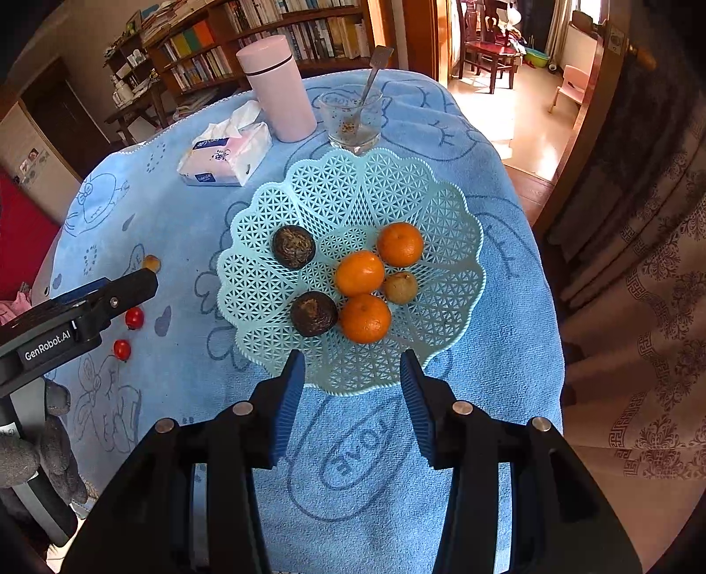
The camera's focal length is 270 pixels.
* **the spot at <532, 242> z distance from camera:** 20.4 cm
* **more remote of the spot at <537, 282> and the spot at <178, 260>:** the spot at <178, 260>
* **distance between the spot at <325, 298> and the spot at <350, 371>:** 6.6 cm
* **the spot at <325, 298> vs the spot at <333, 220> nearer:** the spot at <325, 298>
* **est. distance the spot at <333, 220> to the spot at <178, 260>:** 20.7 cm
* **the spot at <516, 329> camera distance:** 17.8 cm
